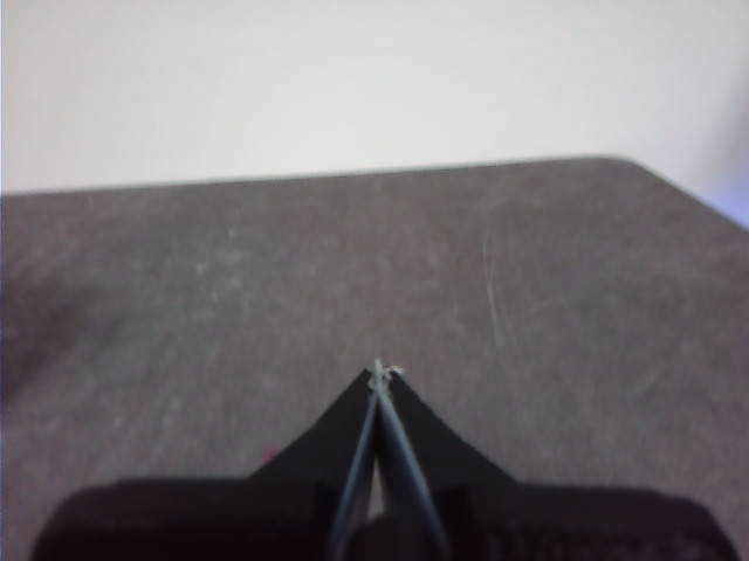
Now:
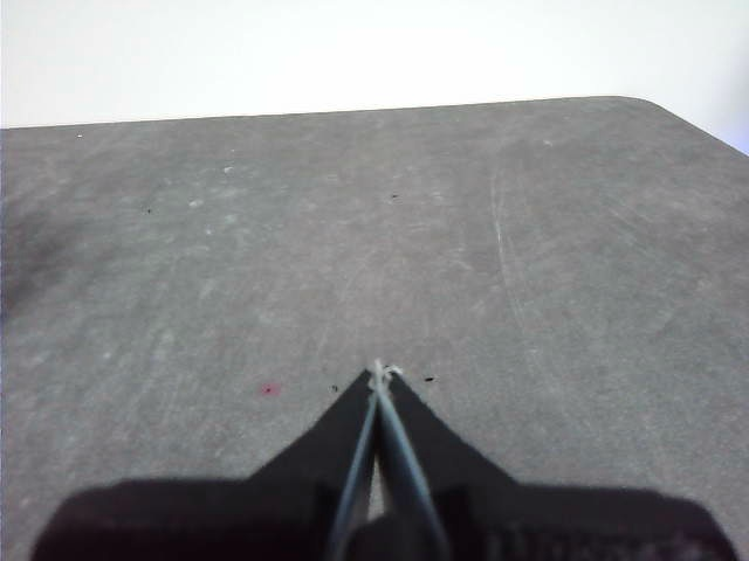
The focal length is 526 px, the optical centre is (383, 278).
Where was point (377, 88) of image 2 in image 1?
[374, 152]
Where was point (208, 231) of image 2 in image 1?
[214, 296]
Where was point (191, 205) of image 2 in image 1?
[198, 269]
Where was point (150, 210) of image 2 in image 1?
[158, 275]
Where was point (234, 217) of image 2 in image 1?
[239, 281]
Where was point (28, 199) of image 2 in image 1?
[41, 264]
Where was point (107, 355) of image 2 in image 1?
[117, 422]
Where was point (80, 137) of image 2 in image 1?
[90, 201]
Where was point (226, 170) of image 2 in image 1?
[231, 234]
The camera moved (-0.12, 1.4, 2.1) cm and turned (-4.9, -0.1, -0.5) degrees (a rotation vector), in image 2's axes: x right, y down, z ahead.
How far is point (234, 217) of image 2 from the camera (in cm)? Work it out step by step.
Match in image 1: (239, 281)
Lens distortion: small
Corrected for the turn = (239, 281) rotated by (4.9, 0.1, 0.5) degrees = (240, 235)
Disparity in y = 235 − 217 = 18 px
Pixels from centre = 235 − 278 = -43 px
Depth = (focal length × move down − pixels from centre × move ahead) / disparity = (526 × 1.4 − (-43) × 2.1) / 18 = (736.4 − (-90.3)) / 18 = 826.7 / 18 = 45.9 cm
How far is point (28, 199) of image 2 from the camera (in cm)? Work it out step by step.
Match in image 1: (41, 264)
Lens distortion: small
Corrected for the turn = (41, 264) rotated by (4.9, 0.1, 0.5) degrees = (41, 216)
Disparity in y = 216 − 199 = 17 px
Pixels from centre = 216 − 278 = -62 px
Depth = (focal length × move down − pixels from centre × move ahead) / disparity = (526 × 1.4 − (-62) × 2.1) / 17 = (736.4 − (-130.2)) / 17 = 866.6 / 17 = 51.0 cm
